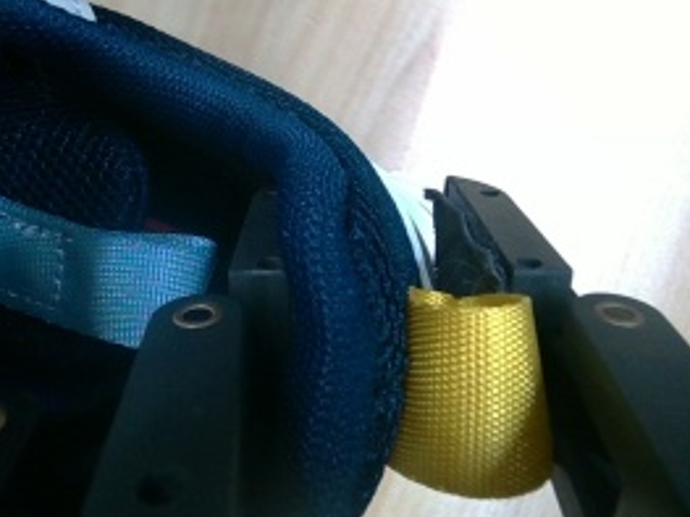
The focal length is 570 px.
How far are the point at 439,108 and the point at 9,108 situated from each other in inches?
4.92

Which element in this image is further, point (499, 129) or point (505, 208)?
point (499, 129)

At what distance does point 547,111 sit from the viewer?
0.603ft

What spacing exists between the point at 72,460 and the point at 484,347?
0.053 meters

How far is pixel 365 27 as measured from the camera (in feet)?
0.590

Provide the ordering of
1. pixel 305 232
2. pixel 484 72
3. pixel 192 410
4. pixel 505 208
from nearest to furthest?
pixel 192 410
pixel 305 232
pixel 505 208
pixel 484 72

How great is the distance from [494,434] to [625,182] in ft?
0.456

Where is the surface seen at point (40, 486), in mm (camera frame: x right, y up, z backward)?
(-32, -24, -60)

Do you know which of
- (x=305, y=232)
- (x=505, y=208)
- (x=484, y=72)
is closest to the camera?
(x=305, y=232)

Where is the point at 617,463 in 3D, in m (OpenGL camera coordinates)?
(0.030, -0.023, -0.064)

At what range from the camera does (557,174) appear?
0.603ft

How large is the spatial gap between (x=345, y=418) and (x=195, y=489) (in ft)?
0.084

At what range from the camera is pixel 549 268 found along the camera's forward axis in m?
0.084

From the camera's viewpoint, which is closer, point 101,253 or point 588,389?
point 588,389

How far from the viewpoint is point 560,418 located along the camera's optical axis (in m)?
0.081

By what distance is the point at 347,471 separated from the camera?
7.3 cm

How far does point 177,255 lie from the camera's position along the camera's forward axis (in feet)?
0.327

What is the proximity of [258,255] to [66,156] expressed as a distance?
0.040 metres

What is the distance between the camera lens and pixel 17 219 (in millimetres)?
95

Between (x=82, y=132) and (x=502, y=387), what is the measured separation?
0.079 metres

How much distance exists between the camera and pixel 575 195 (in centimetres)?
18.4

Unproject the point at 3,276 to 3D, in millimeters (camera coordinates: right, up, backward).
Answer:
(-58, -3, -96)

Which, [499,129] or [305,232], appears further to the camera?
[499,129]
